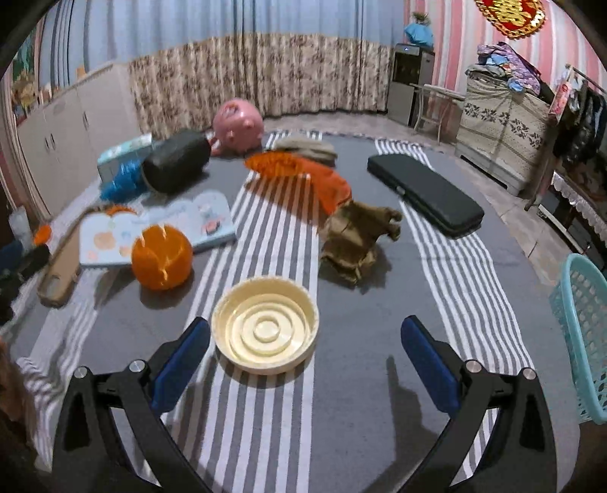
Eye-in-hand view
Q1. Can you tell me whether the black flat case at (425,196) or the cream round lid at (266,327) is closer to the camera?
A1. Looks like the cream round lid.

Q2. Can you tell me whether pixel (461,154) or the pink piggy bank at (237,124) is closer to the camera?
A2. Looks like the pink piggy bank at (237,124).

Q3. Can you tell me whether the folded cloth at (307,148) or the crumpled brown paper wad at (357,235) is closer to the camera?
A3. Looks like the crumpled brown paper wad.

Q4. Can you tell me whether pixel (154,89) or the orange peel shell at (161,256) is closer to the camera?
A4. Looks like the orange peel shell at (161,256).

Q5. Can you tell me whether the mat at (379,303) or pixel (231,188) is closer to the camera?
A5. Looks like the mat at (379,303).

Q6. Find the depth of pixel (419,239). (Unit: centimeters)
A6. 19 centimeters or so.

